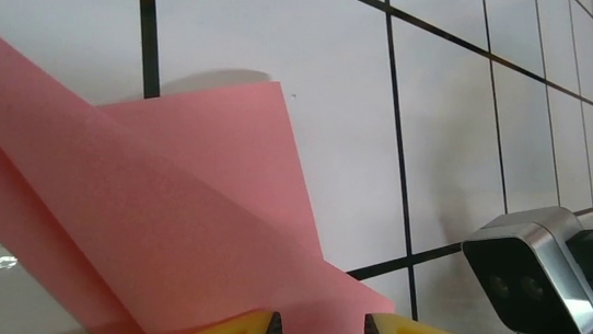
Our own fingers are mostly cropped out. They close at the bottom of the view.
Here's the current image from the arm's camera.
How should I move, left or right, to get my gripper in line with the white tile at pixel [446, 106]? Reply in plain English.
Right!
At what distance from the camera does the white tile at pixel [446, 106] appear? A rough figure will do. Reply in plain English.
Around 201 mm.
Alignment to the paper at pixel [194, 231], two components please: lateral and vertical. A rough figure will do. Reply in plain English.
28 mm left and 20 mm up, then it's aligned.
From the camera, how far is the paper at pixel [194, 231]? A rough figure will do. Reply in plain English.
Maybe 94 mm.
